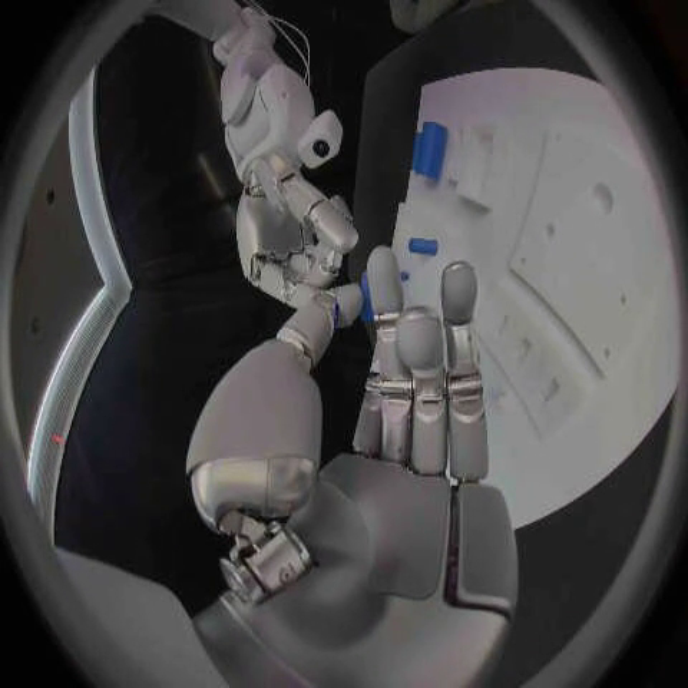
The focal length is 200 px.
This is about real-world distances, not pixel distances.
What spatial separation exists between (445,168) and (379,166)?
25.6 centimetres

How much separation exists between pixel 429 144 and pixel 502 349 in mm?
205

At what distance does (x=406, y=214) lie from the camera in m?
0.279

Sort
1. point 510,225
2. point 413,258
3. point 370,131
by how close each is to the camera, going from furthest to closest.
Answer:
1. point 370,131
2. point 413,258
3. point 510,225

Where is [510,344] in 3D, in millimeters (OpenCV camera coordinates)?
(149, 2, 139)

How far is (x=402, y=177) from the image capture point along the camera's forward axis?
30.1cm

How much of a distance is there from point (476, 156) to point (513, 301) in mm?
116

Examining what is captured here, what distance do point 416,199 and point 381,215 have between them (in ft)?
0.509

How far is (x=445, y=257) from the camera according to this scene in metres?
0.211

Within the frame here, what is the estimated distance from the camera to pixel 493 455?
6.29 inches

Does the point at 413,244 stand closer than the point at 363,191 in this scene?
Yes

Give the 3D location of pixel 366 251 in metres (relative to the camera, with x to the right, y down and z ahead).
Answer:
(0.054, -0.204, 0.526)

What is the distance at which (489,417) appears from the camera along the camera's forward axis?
0.168m

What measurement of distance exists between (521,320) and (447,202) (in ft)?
0.480

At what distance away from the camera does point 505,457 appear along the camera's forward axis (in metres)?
0.145

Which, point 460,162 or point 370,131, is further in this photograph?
point 370,131

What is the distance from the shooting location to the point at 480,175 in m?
0.129

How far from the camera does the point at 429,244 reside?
212mm

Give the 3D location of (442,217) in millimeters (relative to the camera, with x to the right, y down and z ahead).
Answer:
(123, -129, 214)

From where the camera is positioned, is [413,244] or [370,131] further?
[370,131]

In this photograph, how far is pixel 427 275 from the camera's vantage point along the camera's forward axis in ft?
0.809

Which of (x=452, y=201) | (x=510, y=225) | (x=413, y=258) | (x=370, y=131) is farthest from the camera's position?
(x=370, y=131)

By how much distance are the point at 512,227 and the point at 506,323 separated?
7.1 centimetres
